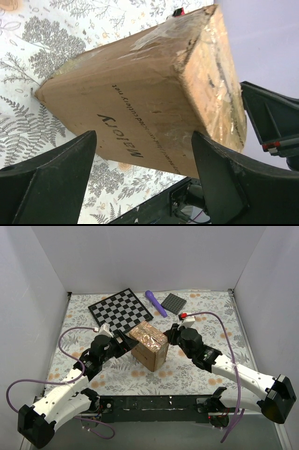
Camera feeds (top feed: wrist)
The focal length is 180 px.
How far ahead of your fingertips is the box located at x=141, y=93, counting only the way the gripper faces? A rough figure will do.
1 centimeter
